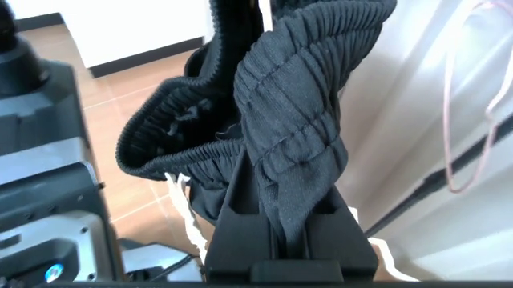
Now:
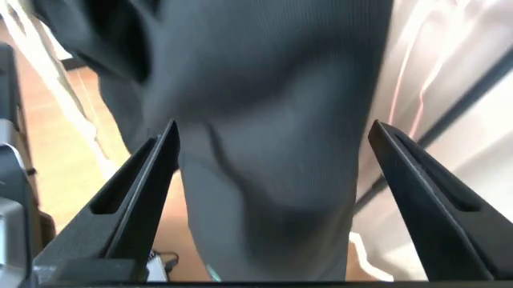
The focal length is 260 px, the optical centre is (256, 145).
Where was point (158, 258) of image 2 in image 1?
[193, 262]
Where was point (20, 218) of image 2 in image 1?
[101, 230]
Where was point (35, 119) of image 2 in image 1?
hidden
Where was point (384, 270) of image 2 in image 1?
[413, 275]
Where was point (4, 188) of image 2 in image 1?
[82, 201]
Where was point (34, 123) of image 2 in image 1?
hidden
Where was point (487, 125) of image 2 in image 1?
out of view
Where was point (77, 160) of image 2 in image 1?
[108, 165]
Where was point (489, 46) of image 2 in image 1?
out of view
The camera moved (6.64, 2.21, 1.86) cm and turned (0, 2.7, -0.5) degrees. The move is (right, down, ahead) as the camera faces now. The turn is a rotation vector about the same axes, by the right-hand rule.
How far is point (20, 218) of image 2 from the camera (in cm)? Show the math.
Same point in image 1: (101, 230)
Lens distortion: too large to triangulate
Depth ≈ 31.2 cm
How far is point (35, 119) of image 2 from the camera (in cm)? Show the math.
Same point in image 1: hidden, so can't triangulate
Depth ≈ 138.7 cm
